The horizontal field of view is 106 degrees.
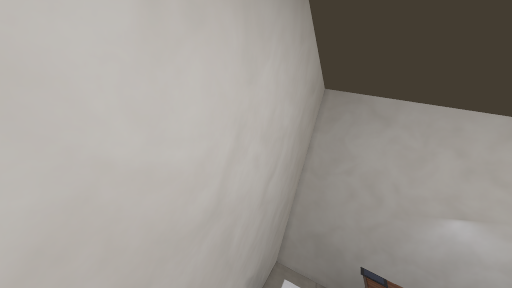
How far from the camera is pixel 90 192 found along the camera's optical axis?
326mm

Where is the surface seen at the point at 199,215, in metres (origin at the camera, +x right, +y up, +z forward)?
(-0.190, -0.241, 0.650)

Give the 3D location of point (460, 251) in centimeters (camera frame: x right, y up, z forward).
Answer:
(221.8, -116.6, 209.2)

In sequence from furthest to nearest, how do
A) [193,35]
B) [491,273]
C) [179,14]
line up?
[491,273] → [193,35] → [179,14]

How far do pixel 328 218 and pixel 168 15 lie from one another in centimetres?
281.1

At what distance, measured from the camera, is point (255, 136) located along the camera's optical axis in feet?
2.97

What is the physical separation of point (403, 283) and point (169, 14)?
3296 mm

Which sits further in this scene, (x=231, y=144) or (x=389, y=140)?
(x=389, y=140)

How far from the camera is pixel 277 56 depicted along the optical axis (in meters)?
0.89

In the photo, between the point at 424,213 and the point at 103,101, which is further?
the point at 424,213

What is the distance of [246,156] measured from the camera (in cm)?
87.2

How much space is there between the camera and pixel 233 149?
0.74 metres

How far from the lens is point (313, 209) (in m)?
2.68

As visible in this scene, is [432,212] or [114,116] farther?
[432,212]

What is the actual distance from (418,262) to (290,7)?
2.96 m

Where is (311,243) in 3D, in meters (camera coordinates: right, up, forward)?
(0.772, -1.384, 2.684)

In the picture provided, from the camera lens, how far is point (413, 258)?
2.25 meters

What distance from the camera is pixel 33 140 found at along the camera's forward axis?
0.25 m

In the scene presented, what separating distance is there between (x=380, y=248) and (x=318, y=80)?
216.7cm

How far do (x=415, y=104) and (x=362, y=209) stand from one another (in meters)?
1.41

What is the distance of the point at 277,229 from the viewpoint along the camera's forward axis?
2.20 meters

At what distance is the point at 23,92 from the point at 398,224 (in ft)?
10.01

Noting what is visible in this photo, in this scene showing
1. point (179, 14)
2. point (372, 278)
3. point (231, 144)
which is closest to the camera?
point (179, 14)
